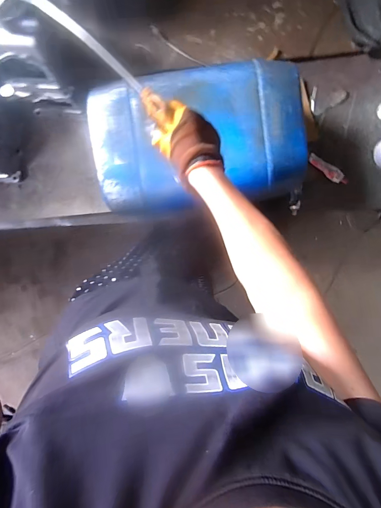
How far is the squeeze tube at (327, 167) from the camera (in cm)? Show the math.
Endpoints: (309, 156), (347, 183)
True span ≈ 12.9 cm
Span in the image = √((347 - 309)² + (183 - 156)²) = 47 px
Focal length ≈ 310 px
Distance = focal length × true span / span in the image = 310 × 12.9 / 47 = 85.1 cm
